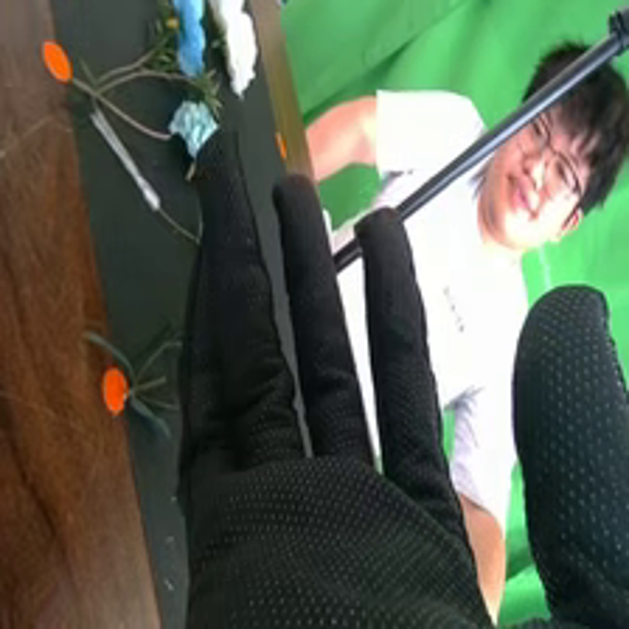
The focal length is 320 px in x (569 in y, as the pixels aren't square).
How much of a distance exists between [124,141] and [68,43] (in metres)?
0.04

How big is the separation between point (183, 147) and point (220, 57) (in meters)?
0.11

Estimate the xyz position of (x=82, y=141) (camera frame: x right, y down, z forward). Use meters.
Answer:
(-0.128, -0.052, 0.171)

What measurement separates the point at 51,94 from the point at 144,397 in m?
0.10

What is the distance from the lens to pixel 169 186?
223mm

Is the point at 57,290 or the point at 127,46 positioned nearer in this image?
the point at 57,290

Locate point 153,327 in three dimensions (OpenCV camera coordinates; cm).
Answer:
(-9.7, 0.5, 18.6)

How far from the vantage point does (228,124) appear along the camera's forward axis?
316mm

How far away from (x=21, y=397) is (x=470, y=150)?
0.53 meters

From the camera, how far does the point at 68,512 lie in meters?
0.13

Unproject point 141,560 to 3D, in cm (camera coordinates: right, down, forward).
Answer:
(-8.5, 6.8, 15.2)

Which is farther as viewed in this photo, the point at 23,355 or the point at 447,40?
the point at 447,40

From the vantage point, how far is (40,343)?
0.443ft

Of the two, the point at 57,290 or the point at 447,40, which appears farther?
the point at 447,40

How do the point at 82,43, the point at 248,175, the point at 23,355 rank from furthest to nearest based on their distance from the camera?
the point at 248,175 > the point at 82,43 > the point at 23,355

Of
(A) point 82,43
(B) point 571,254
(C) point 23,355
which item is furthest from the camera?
(B) point 571,254

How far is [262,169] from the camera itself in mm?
365

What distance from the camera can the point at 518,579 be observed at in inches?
53.57

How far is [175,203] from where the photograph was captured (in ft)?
0.74

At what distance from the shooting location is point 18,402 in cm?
12.4

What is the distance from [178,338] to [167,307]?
0.01 metres

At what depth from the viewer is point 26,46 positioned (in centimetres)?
15.6

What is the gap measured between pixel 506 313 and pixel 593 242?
863 millimetres
